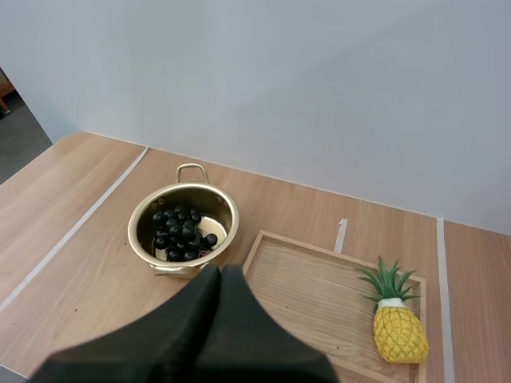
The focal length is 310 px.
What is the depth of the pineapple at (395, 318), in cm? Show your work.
Physical span ≈ 12.5 cm
Endpoints: (384, 263), (404, 362)
Span in the image = sqrt((404 - 384)^2 + (362 - 263)^2) = 101 px
Depth = focal length * physical span / span in the image = 310 * 12.5 / 101 = 38.4 cm
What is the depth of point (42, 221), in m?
0.553
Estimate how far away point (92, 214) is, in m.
0.566
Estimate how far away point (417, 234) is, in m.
0.534
